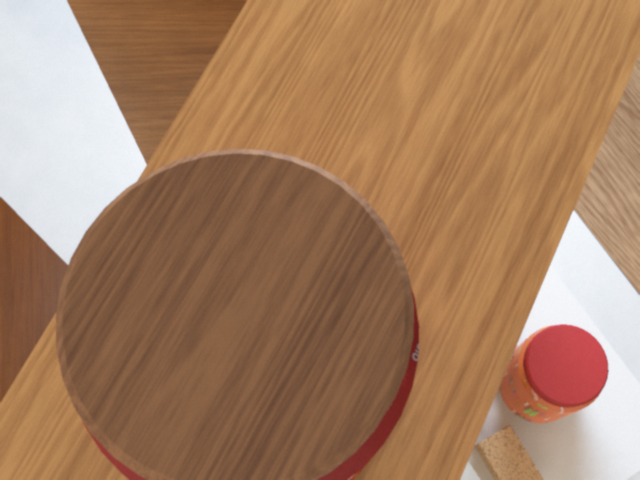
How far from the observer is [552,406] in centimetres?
79.2

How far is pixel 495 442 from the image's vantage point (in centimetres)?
85.8

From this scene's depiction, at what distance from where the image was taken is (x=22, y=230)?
511 mm

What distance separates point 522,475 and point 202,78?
650 mm

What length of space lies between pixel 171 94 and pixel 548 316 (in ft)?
1.598

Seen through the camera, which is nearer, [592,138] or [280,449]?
[280,449]

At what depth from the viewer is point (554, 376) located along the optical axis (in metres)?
0.784

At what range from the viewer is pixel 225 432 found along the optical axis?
0.154 meters

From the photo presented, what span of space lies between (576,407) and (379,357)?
689 millimetres

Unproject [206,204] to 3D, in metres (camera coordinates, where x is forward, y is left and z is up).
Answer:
(0.169, 0.023, 0.007)

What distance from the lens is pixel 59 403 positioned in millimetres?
294

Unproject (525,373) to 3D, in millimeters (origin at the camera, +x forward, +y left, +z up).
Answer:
(795, -199, -129)

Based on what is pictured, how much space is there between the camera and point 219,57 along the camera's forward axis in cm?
34.0

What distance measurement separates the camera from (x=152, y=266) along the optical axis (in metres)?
0.165

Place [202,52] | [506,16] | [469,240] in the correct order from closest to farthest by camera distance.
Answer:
[469,240], [506,16], [202,52]

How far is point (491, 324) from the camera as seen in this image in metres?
0.304

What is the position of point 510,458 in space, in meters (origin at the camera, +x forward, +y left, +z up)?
(0.853, -0.198, -0.227)

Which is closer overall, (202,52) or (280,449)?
(280,449)

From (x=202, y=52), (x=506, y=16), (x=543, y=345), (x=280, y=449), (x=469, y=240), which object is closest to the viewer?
(x=280, y=449)

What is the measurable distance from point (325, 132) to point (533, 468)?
630 millimetres

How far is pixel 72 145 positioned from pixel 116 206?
2.870ft

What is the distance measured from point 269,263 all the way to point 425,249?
0.157 m
